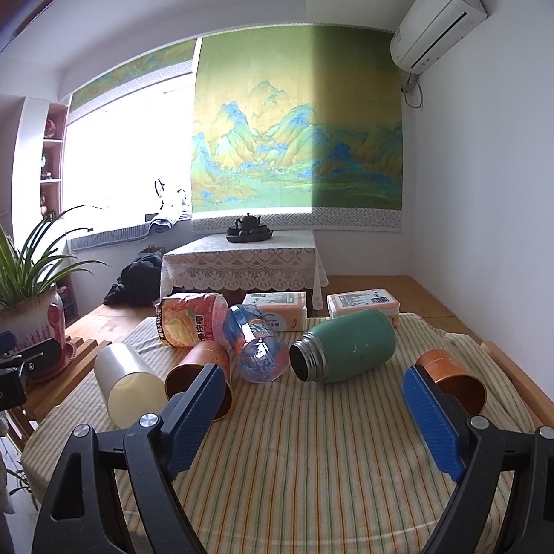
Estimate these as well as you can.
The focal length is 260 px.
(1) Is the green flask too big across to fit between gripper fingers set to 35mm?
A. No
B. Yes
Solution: B
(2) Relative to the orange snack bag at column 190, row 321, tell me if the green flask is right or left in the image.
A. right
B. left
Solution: A
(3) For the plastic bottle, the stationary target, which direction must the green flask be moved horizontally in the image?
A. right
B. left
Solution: B
